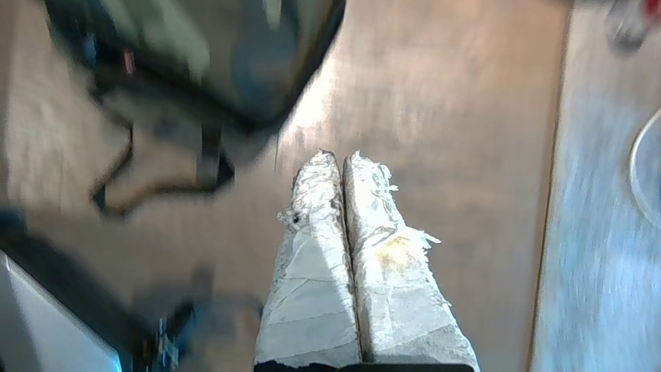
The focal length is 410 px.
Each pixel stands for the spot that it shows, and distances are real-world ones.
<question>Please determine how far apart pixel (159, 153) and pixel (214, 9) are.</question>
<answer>About 9.6 inches.</answer>
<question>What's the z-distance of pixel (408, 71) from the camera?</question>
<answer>I'd estimate 26.0 inches.</answer>
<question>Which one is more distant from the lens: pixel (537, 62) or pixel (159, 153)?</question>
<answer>That would be pixel (537, 62).</answer>
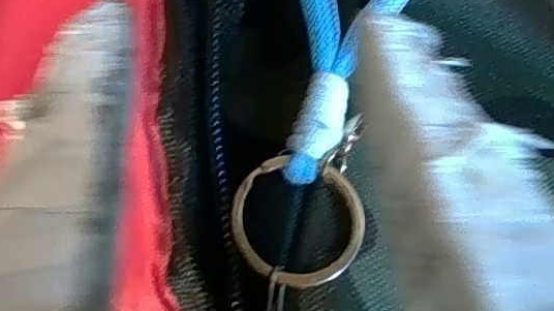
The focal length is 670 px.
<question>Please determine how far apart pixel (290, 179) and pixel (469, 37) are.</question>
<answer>About 3.1 inches.</answer>
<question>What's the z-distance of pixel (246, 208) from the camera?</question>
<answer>I'd estimate 6.6 inches.</answer>
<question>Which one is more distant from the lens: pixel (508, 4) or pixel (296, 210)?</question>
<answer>That would be pixel (508, 4).</answer>
